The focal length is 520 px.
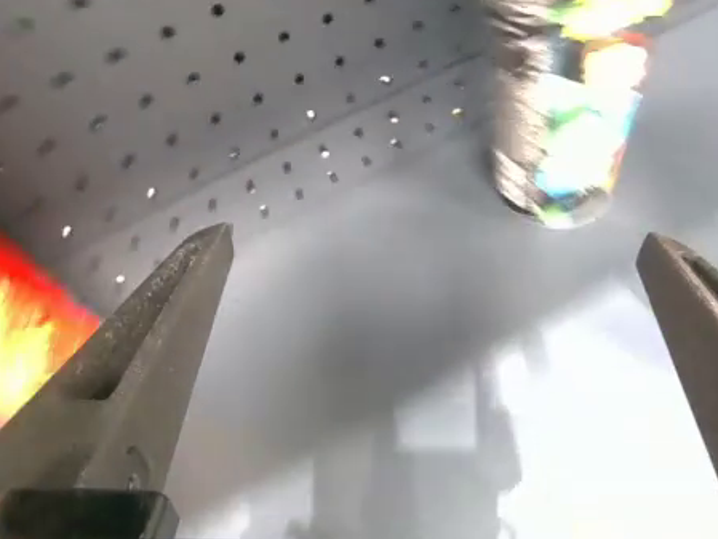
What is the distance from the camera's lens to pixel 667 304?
10.4 cm

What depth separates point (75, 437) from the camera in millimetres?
72

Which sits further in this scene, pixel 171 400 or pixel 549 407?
pixel 549 407

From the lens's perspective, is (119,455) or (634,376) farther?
(634,376)

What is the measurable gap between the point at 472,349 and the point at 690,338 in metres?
0.16

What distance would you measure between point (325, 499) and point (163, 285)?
15.9 cm

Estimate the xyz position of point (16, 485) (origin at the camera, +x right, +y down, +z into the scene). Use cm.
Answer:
(-4.2, 2.7, 6.6)

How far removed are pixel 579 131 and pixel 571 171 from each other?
0.085ft

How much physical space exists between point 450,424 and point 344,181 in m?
0.18

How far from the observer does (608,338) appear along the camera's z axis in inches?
9.91

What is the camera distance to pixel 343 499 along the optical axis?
0.737 ft

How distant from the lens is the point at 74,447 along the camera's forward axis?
0.07 metres

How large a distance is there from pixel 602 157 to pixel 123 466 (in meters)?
0.26

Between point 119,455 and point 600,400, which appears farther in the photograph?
point 600,400

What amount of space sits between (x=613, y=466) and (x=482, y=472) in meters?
0.06

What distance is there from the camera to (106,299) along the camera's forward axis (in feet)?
1.08

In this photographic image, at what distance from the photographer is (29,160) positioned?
0.25 metres

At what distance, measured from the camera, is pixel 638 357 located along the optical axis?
24.4cm

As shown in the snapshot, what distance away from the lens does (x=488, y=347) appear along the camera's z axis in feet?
0.84

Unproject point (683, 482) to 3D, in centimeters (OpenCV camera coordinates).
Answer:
(13.8, 9.0, 21.1)

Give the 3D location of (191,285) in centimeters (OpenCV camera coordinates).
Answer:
(-3.2, 0.3, 10.3)
